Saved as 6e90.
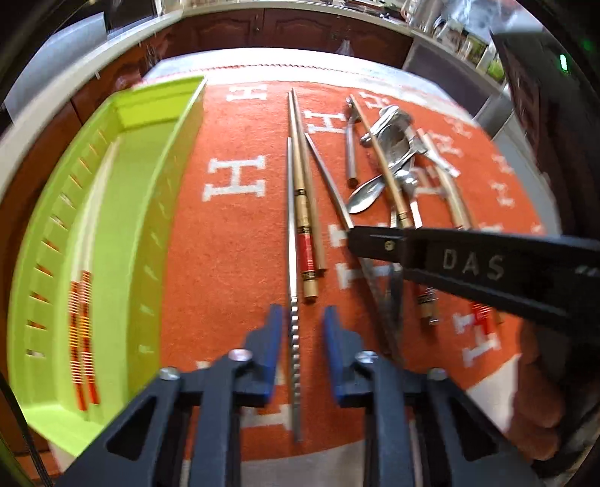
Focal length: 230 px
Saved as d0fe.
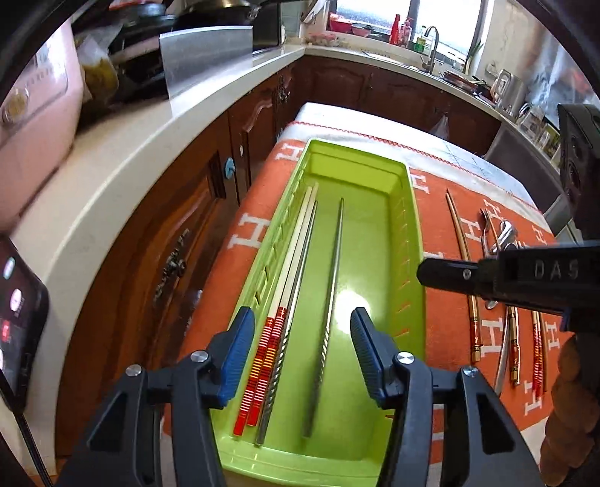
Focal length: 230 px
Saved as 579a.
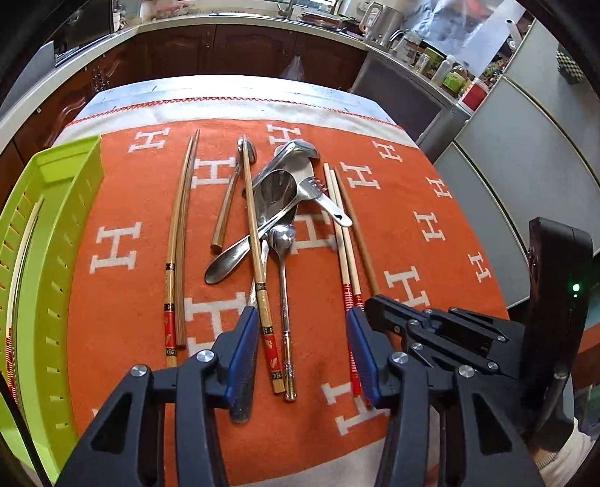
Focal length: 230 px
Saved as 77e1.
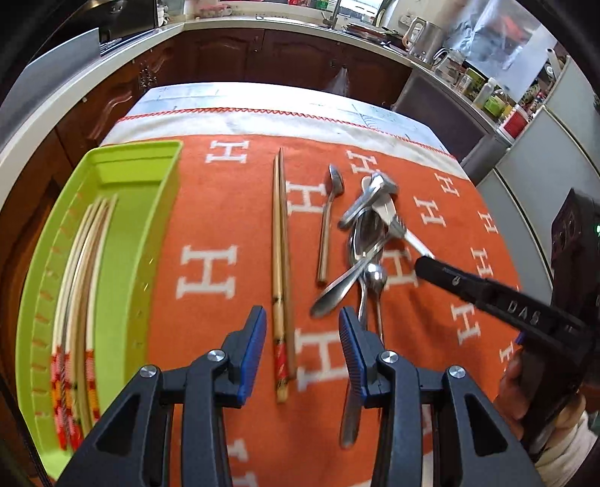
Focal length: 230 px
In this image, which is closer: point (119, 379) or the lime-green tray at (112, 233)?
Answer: Point (119, 379) is closer to the camera.
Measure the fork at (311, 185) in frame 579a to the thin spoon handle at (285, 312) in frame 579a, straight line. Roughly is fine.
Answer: Straight line: 12 cm.
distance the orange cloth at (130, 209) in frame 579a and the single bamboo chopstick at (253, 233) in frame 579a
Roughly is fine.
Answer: Best guess: 12 cm.
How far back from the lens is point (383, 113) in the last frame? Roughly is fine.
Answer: Roughly 43 cm.
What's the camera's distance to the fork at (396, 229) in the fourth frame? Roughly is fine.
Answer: Looks like 21 cm.
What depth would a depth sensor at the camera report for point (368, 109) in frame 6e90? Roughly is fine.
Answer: It's roughly 25 cm from the lens.
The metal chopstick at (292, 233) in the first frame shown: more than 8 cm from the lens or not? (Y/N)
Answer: Y
